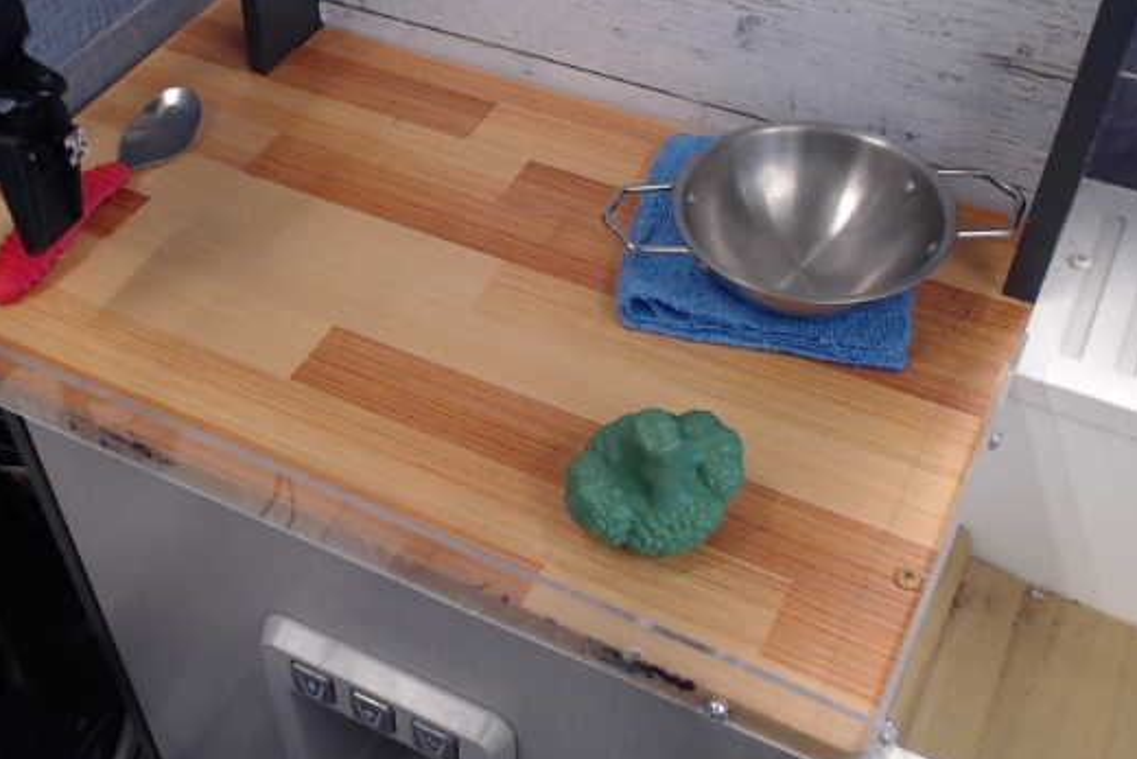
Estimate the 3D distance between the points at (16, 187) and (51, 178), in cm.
2.1
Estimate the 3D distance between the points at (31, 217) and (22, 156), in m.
0.025
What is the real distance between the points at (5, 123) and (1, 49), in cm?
2.9
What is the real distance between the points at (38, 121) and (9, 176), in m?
0.021
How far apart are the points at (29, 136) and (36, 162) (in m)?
0.010
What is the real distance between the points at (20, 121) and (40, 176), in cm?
1.9
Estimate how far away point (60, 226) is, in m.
0.473
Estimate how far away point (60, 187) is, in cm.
46.9
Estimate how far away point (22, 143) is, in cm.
43.4
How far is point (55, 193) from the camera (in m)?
0.467
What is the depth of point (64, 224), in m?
0.475
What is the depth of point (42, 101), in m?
0.430
